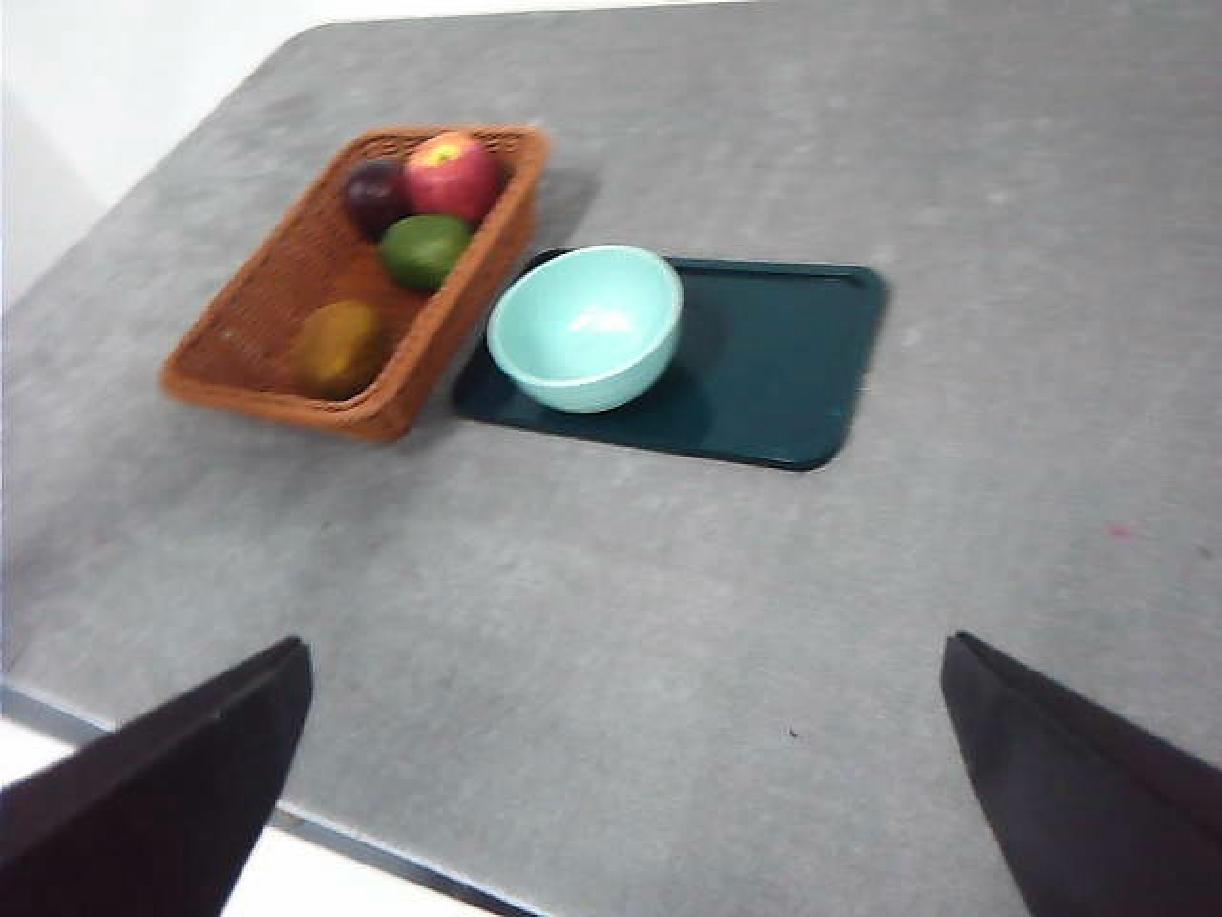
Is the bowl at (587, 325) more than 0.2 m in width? no
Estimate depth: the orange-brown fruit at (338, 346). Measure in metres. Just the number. 0.572
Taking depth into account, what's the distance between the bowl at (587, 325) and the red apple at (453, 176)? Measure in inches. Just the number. 6.4
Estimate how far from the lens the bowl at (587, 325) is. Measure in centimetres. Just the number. 58.2
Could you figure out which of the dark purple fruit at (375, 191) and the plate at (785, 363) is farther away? dark purple fruit
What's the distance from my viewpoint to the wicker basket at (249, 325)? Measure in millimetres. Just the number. 639
